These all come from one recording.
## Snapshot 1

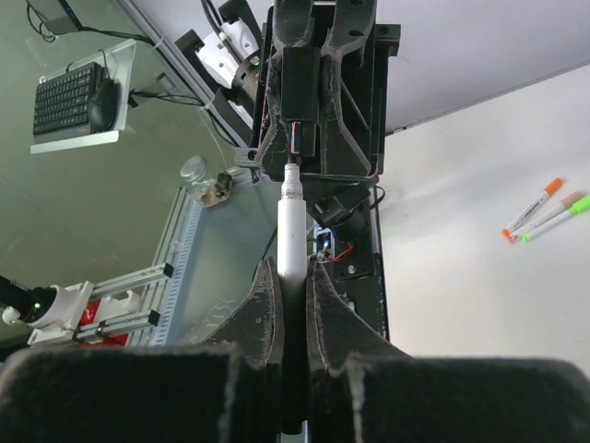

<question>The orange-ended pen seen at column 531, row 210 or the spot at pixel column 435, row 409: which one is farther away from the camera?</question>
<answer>The orange-ended pen seen at column 531, row 210.</answer>
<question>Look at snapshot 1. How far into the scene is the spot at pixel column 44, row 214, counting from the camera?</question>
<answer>156.6 centimetres.</answer>
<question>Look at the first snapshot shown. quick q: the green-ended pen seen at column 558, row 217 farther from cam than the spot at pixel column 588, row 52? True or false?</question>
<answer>False.</answer>
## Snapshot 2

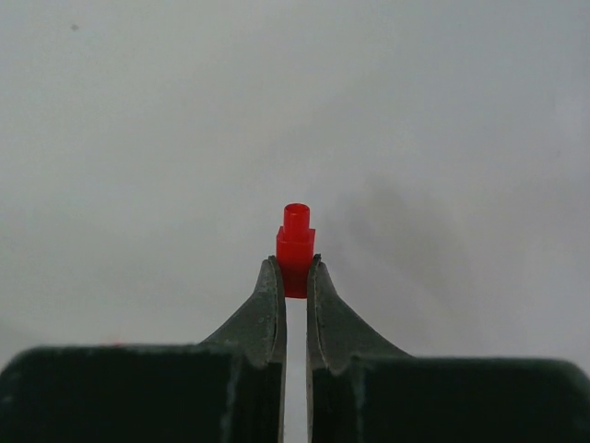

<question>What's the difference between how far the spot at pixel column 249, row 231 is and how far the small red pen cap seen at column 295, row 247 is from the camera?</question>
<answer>5.4 centimetres.</answer>
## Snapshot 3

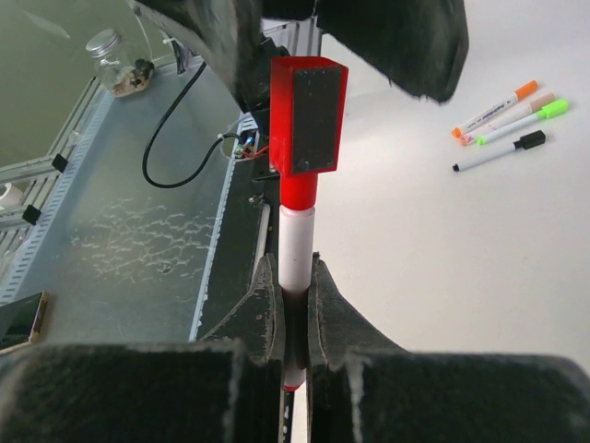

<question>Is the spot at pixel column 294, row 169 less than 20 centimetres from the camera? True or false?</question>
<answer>True.</answer>
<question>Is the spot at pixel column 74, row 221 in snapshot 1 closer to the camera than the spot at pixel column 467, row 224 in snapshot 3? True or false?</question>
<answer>False.</answer>
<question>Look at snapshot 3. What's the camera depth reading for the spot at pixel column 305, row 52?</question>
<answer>70.8 centimetres.</answer>
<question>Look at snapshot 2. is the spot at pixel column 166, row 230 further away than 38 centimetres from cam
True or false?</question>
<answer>False.</answer>
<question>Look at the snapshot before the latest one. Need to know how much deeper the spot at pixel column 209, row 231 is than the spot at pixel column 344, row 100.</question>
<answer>2.7 centimetres.</answer>
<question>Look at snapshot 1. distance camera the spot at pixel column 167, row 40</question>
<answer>79.1 centimetres.</answer>
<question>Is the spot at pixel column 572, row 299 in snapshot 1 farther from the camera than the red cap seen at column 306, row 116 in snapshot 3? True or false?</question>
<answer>True.</answer>
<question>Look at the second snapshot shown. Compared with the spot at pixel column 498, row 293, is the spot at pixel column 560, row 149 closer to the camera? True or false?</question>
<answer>True.</answer>
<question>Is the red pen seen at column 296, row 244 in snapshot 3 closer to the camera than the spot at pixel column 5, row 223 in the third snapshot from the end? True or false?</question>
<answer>True.</answer>
